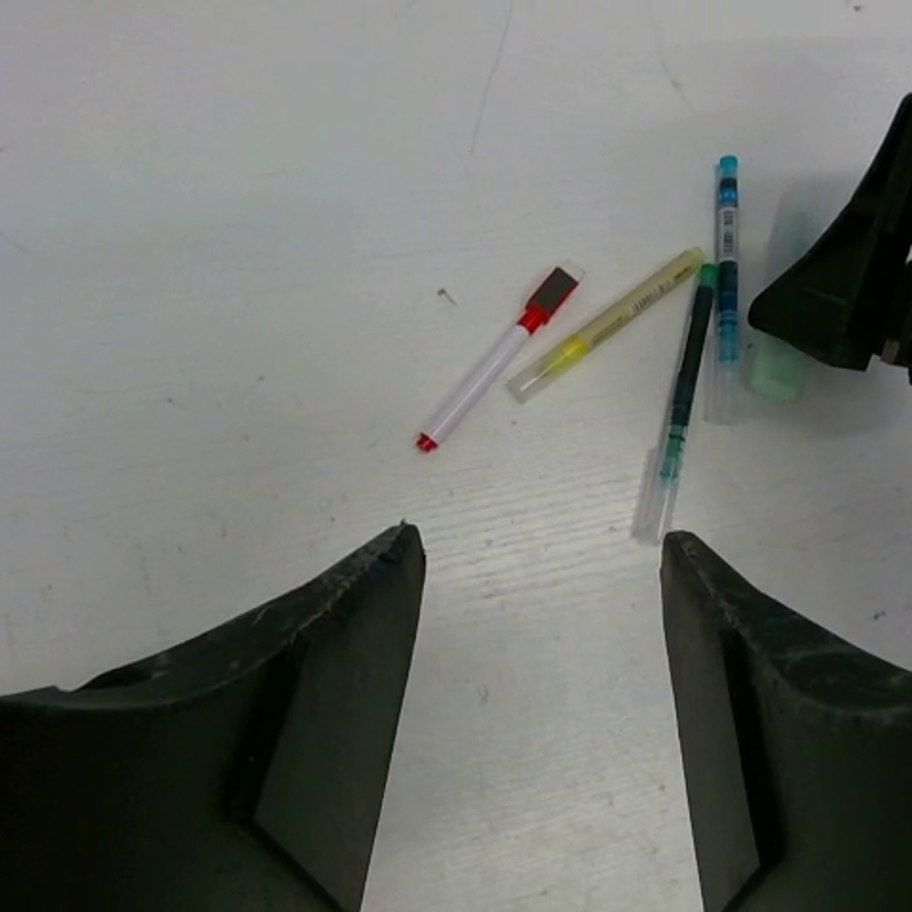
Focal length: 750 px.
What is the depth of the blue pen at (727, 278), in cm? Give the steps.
True span ~ 13.9 cm
Edges: (723, 422), (732, 157)
Span in pixels = sqrt((732 - 723)**2 + (422 - 157)**2) = 265 px
Distance = focal length * true span / span in pixels = 750 * 13.9 / 265 = 39.3 cm
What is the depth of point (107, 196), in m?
0.319
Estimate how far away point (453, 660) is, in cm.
31.7
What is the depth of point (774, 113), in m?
0.402
